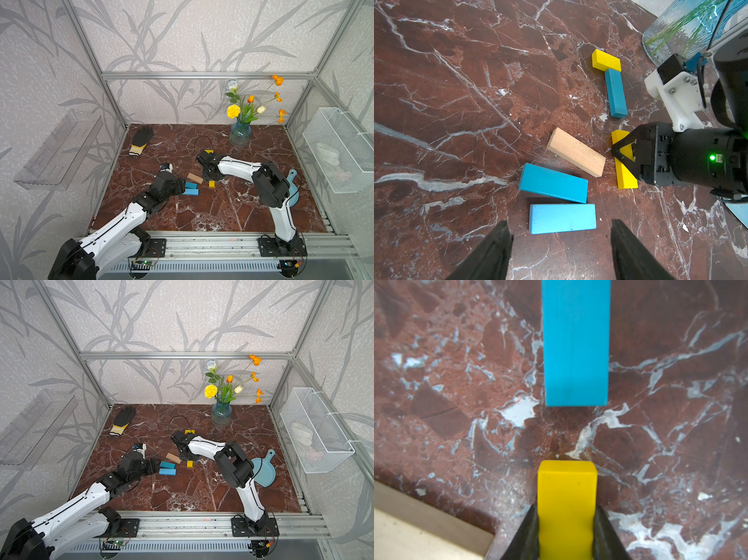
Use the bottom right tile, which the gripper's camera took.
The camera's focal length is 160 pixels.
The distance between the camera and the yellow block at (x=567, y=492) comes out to 3 in.
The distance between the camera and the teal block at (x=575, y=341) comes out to 3 in.
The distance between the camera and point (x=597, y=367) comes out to 3 in.
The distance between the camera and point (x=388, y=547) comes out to 3 in.
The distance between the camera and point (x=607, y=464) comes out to 4 in.
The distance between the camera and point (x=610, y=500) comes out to 4 in.
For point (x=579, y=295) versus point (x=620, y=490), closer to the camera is point (x=579, y=295).
